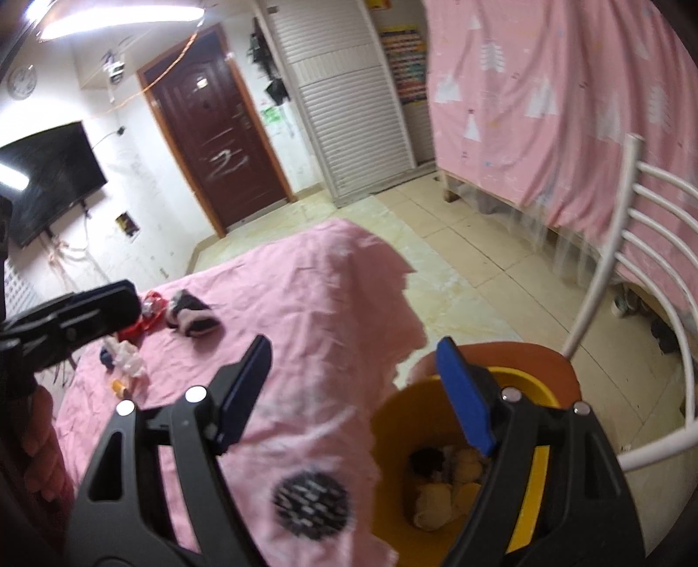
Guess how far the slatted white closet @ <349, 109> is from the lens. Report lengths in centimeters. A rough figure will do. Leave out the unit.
174
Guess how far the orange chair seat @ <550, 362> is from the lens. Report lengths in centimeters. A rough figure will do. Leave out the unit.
42
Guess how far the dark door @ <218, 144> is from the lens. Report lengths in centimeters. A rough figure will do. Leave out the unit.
212
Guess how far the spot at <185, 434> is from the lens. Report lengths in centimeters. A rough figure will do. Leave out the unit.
5
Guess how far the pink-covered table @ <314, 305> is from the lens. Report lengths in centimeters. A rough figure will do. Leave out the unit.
24
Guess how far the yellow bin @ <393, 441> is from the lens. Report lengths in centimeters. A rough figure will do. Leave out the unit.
30
